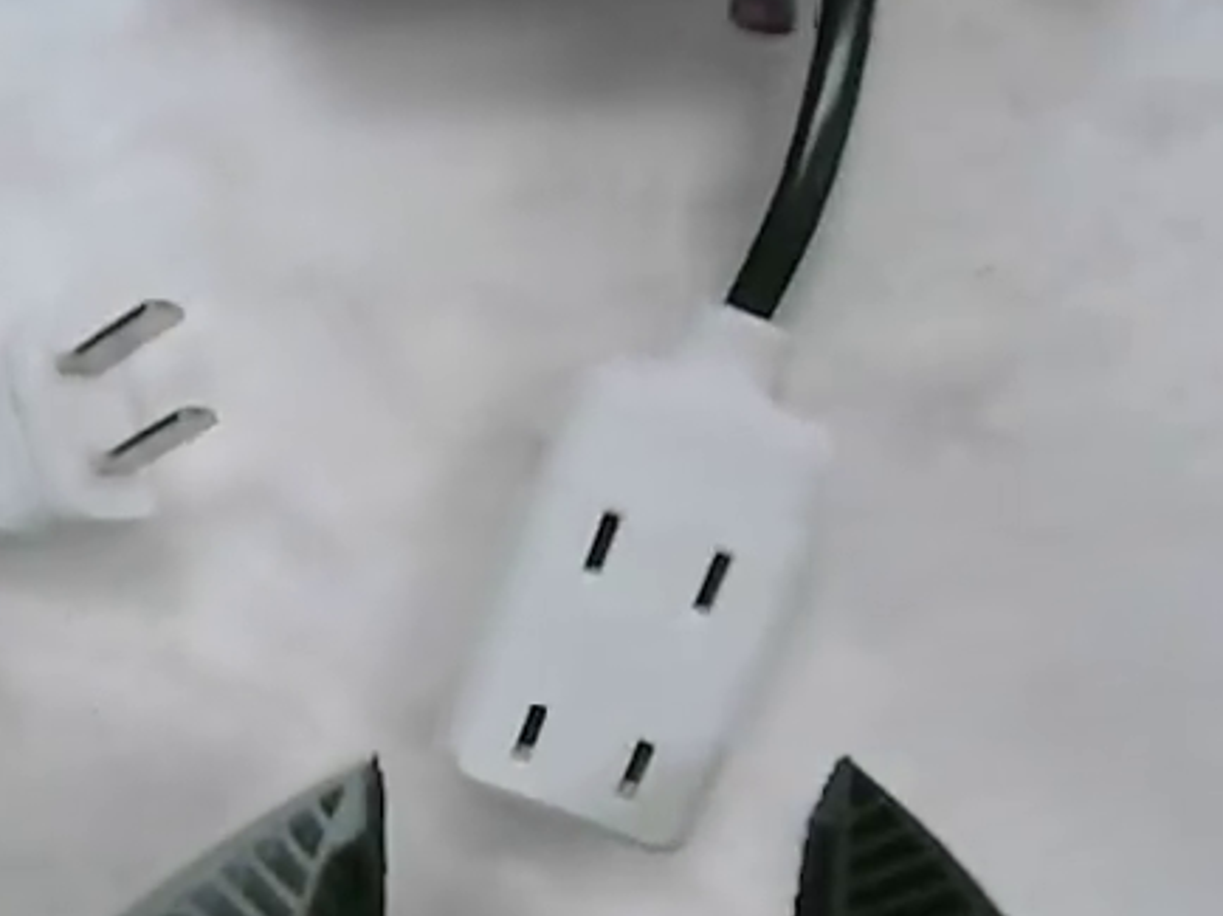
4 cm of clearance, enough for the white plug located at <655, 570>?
yes

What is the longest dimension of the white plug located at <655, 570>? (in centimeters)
~5.7 cm

